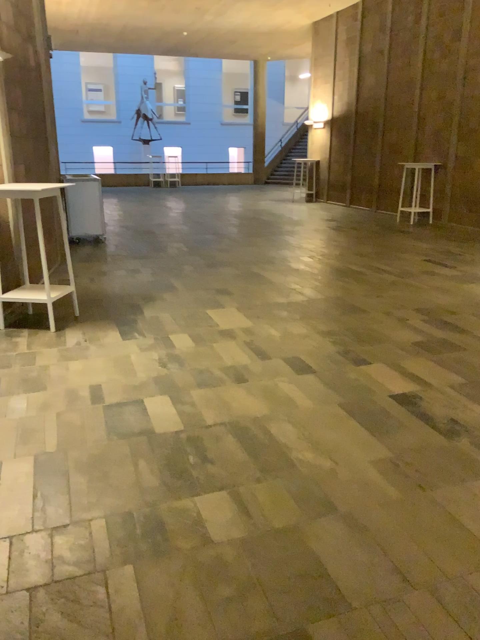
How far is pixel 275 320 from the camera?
15.4 ft

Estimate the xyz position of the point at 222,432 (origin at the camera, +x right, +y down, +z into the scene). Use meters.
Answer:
(-0.09, 0.65, 2.89)

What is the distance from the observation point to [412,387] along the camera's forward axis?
3.45 meters

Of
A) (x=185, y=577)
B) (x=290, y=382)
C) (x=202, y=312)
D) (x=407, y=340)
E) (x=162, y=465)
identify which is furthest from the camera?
(x=202, y=312)

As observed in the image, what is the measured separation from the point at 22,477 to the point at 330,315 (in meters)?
3.06

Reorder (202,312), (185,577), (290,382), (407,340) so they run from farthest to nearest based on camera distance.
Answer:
(202,312) > (407,340) > (290,382) > (185,577)

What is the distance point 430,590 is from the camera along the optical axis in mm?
1881

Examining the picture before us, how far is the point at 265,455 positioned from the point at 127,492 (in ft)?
2.32

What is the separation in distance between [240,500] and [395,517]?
0.66 metres

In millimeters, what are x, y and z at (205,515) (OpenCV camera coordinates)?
(-143, 853, 2240)

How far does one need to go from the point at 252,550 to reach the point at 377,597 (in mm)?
483

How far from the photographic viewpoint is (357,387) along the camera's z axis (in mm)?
3436

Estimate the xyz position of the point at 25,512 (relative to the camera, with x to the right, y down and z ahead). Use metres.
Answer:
(-0.90, 0.84, 2.24)

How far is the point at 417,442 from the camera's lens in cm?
280

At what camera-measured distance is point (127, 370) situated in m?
3.68

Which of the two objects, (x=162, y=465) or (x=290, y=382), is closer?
(x=162, y=465)

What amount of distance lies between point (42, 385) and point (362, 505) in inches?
85.6

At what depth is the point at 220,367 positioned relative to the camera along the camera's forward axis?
3.73 m

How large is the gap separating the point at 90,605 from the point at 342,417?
172cm

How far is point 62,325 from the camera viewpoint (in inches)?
179

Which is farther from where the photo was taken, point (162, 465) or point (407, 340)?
point (407, 340)

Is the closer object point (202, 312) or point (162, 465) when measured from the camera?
point (162, 465)

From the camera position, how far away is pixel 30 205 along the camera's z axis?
461 centimetres
